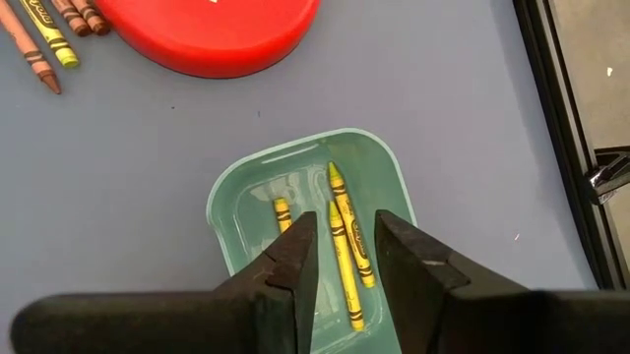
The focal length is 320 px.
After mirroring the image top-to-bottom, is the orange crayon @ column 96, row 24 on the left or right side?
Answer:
Left.
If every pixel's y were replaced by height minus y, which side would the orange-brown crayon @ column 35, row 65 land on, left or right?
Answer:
Left.
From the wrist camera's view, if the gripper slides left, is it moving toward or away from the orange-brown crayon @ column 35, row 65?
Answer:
Toward.
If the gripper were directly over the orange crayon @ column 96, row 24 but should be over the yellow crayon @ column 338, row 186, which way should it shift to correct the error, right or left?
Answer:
Right.
